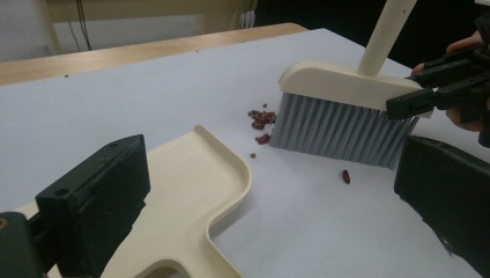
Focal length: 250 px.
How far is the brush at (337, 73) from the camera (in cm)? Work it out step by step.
Real size ≈ 12.5 cm
Endpoints: (292, 66), (419, 87)
Apparent size = √((419 - 292)² + (87 - 66)²) = 129 px
Distance = focal length · real size / apparent size = 250 · 12.5 / 129 = 24.2 cm
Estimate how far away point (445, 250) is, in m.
0.220
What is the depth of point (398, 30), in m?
0.212
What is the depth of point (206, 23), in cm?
188.5
